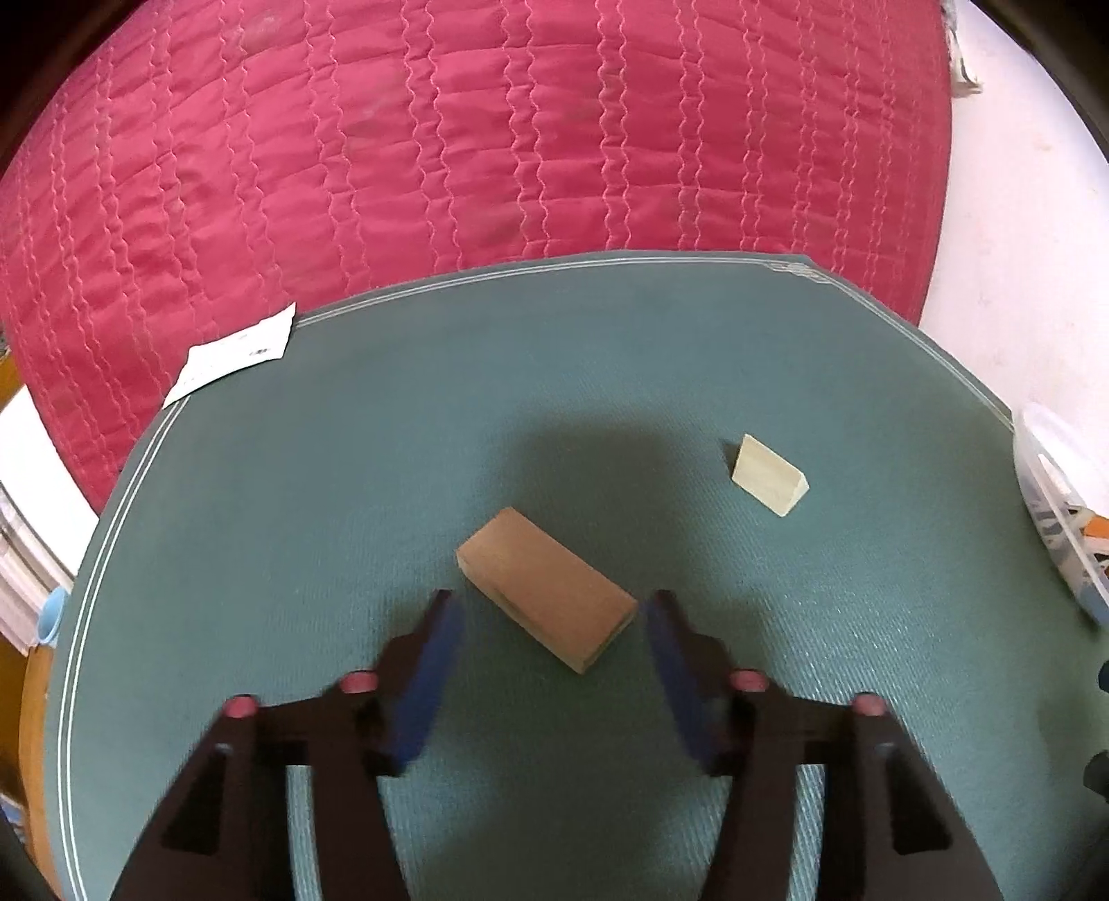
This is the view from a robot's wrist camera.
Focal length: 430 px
Scanning upward from the bottom edge of the image, which of the small white paper tag at (260, 342) or the brown block at (548, 589) do you hit first?
Options: the small white paper tag | the brown block
-> the brown block
Supposing the image were spun a quarter turn twice, would the brown block at (548, 589) lie to the left or right of the small white paper tag at (260, 342)?
Options: right | left
-> left
To pan the camera from the brown block at (548, 589) toward the small white paper tag at (260, 342), which way should it not turn, left or right?
Options: left | right
-> right
If a robot cleared objects in order of distance from the camera, nearest first, would the small white paper tag at (260, 342) be cleared before the brown block at (548, 589)?
Options: yes | no
-> no
